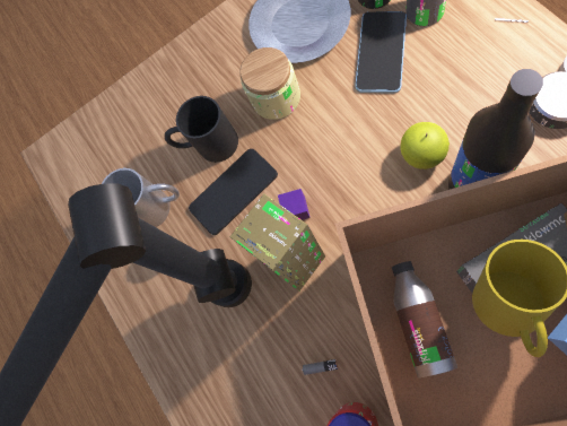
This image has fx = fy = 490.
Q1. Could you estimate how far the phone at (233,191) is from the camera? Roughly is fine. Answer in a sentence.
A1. The phone at (233,191) sits about 0.82 metres away.

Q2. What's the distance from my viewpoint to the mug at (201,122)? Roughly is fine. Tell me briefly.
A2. 0.85 metres or so.

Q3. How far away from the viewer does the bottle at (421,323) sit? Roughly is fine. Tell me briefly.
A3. Approximately 0.66 metres.

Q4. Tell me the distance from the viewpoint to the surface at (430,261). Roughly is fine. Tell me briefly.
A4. Estimated at 0.73 metres.

